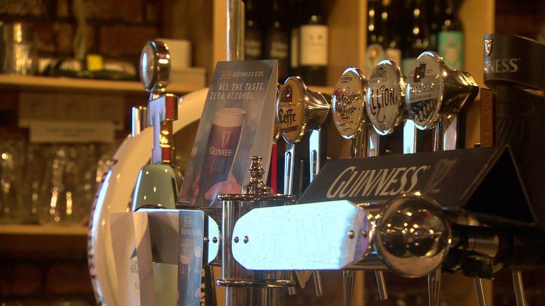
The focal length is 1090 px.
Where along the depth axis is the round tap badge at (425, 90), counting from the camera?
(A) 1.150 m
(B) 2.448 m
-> (A)
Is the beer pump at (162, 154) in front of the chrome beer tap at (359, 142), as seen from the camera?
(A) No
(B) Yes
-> (A)
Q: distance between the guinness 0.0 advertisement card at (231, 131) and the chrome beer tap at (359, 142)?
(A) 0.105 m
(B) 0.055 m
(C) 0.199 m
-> (C)
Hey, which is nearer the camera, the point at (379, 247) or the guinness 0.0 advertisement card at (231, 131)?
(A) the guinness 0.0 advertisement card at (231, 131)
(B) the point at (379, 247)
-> (B)
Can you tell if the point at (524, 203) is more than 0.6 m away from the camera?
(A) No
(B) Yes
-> (B)
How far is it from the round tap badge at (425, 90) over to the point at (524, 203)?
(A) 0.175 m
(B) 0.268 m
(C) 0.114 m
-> (A)
